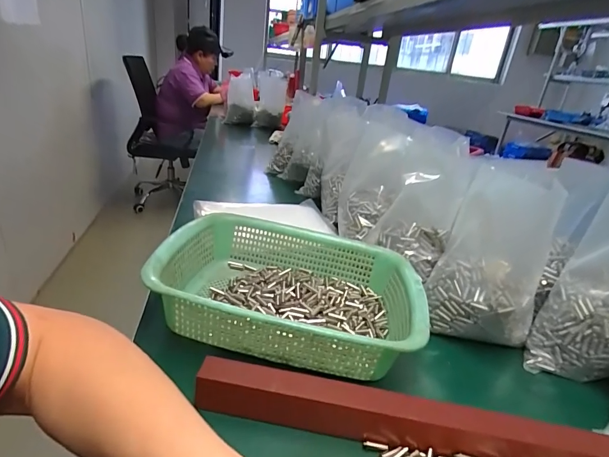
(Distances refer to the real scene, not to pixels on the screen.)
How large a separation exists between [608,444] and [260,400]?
11.57 inches

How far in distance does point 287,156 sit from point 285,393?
777mm

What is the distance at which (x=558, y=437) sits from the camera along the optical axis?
30.7 centimetres

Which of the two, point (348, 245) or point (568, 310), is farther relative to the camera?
point (348, 245)

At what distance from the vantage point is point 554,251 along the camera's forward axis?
49.2 cm

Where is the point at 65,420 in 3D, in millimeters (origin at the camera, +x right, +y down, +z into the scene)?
(-148, 119, 228)

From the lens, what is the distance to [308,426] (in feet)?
1.060

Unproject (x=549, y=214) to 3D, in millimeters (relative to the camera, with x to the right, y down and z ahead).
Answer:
(266, -15, 400)

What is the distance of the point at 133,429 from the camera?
216mm

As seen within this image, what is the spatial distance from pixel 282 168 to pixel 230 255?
54.0cm

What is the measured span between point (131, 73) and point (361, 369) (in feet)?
6.564

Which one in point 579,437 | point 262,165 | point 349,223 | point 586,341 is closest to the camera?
point 579,437

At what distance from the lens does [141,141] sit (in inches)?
89.73

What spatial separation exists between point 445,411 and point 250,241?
1.083 feet

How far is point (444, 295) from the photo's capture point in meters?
0.463

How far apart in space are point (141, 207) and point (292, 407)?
2.362m

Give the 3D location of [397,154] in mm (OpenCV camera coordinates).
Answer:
(166, -132, 657)

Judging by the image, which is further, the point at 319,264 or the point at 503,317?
the point at 319,264

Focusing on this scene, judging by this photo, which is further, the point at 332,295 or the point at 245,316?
the point at 332,295

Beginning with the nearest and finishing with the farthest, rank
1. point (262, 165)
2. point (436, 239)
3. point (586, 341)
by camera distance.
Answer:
point (586, 341), point (436, 239), point (262, 165)

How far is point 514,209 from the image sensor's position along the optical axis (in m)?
0.428

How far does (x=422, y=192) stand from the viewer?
20.19 inches

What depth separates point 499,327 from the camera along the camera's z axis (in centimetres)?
43.4
